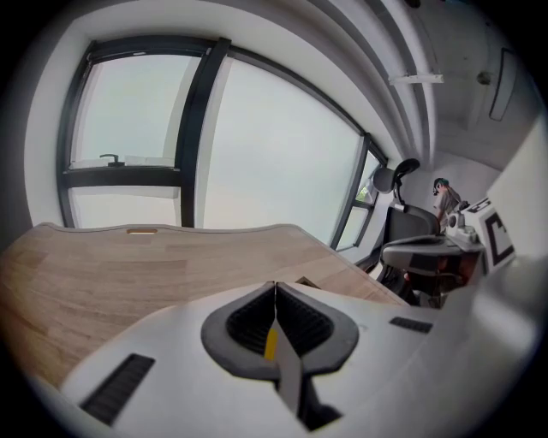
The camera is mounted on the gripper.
Question: The spot at pixel (349,315) and the spot at pixel (290,145): which of them is farther from the lens? Answer in a sentence.
Answer: The spot at pixel (290,145) is farther.

Question: Camera distance of the spot at pixel (336,291), in millimetres? A rough figure will do. Answer in a sentence.
Answer: It's about 289 millimeters away.

Question: the spot at pixel (183,243) further than 160 millimeters from cam
(yes/no)
Answer: yes

Question: From the camera, how far is the spot at pixel (167,285), in millimetres? A rough figure will do. Tell me briefly.
Answer: Roughly 204 millimeters.

